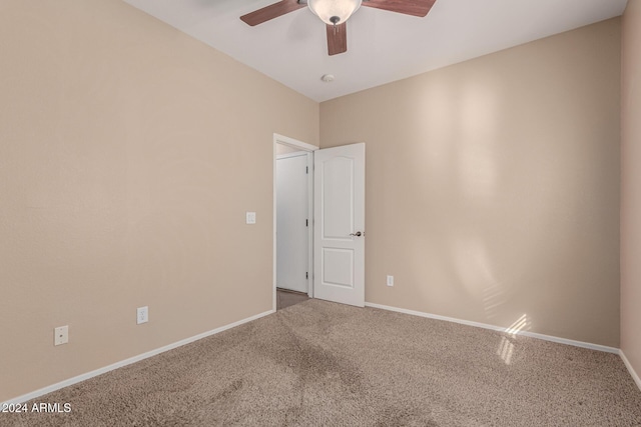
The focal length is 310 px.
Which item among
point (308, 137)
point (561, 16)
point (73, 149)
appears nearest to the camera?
point (73, 149)

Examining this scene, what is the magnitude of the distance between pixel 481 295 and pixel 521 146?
1480mm

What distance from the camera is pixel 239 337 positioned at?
112 inches

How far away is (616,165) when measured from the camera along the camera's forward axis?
2.51 m

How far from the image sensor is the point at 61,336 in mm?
2008

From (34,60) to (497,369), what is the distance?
12.1 ft

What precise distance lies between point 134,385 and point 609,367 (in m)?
3.33

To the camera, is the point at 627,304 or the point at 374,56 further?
the point at 374,56

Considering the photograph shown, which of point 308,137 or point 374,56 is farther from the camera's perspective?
point 308,137

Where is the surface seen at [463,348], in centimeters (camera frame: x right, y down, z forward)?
(120, 113, 262)

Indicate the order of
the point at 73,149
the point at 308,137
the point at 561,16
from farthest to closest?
the point at 308,137
the point at 561,16
the point at 73,149

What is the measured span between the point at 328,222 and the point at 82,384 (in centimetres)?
282

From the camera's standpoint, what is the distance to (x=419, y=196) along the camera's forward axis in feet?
11.5

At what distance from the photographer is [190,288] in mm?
2773

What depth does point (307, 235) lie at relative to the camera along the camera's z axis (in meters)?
4.38

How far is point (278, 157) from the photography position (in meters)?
4.71

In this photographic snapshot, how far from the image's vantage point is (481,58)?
10.2 feet

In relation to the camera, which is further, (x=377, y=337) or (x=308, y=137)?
(x=308, y=137)

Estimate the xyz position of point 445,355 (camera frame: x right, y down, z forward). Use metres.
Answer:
(0.99, 1.13, 2.48)

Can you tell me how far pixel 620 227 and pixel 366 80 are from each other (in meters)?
2.76

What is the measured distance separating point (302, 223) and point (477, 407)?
3.05 metres

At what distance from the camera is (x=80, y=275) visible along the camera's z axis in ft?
6.89

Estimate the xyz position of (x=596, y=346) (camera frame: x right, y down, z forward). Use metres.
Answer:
(2.28, 1.10, 2.58)
